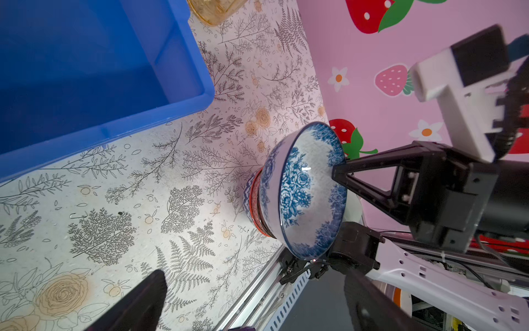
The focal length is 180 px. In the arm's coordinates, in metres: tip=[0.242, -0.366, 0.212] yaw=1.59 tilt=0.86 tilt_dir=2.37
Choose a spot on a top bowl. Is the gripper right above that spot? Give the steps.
Top bowl: at (302, 199)
Spot straight below the gripper: (158, 226)
Offset right in the image ~ 0.123 m
Offset up in the image ~ 0.033 m
Image right, in the arm's axes = (cos(yaw), sin(yaw)) = (cos(1.59), sin(1.59)) = (-0.019, 1.000)
Image up, in the arm's axes = (-sin(yaw), cos(yaw)) = (-1.000, -0.019)
Move = offset right * image right + offset up * image up = 0.123 * (-0.019, 1.000) + 0.033 * (-1.000, -0.019) = (-0.035, 0.122) m
Goal = tip + move = (0.242, -0.366) + (-0.035, 0.122) = (0.207, -0.244) m
Distance to move = sqrt((-0.035)**2 + 0.122**2) = 0.127 m
Lined up (within 0.02 m)? 0.127 >= 0.02, so no
